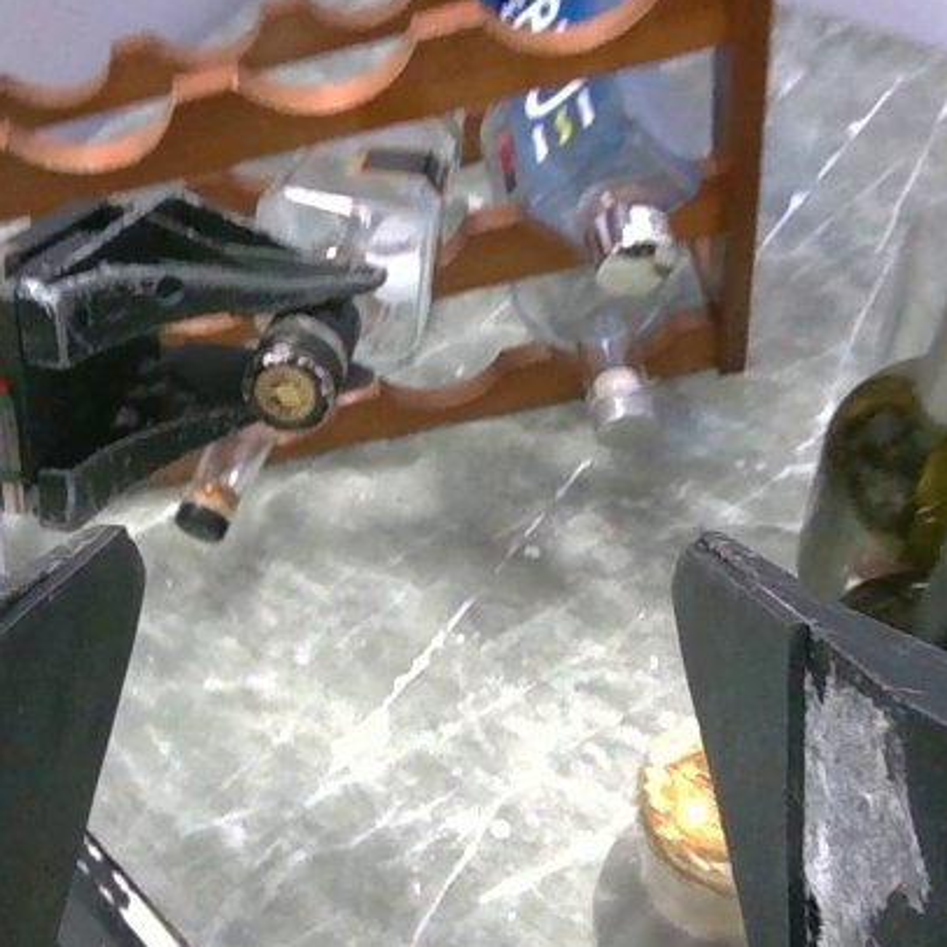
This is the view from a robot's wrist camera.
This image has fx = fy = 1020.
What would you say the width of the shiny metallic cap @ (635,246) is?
Side to side, the width of the shiny metallic cap @ (635,246) is about 3.5 centimetres.
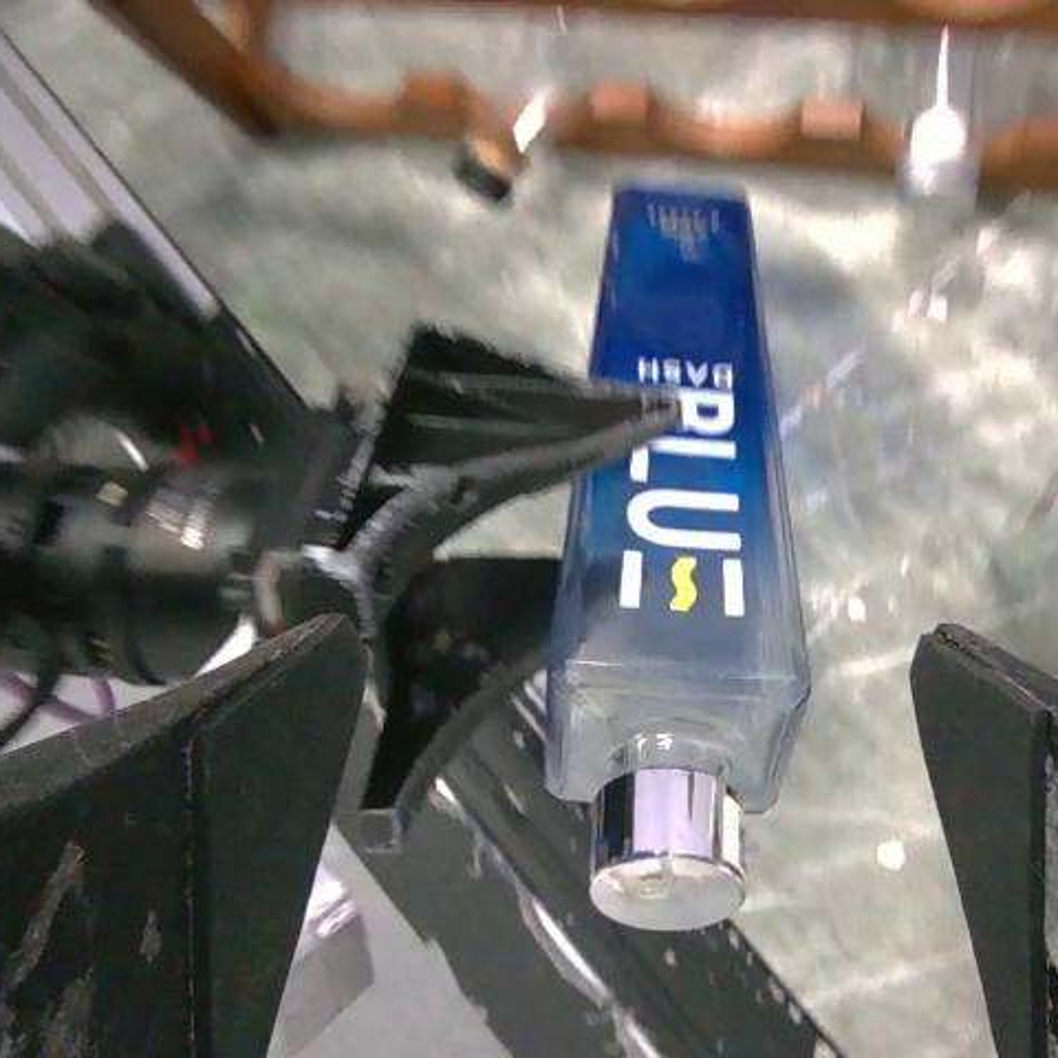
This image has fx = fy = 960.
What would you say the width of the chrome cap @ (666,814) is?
Side to side, the width of the chrome cap @ (666,814) is about 3.2 centimetres.
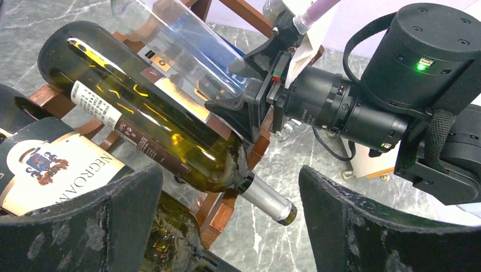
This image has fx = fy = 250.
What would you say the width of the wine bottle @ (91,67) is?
Side to side, the width of the wine bottle @ (91,67) is about 6.6 centimetres.
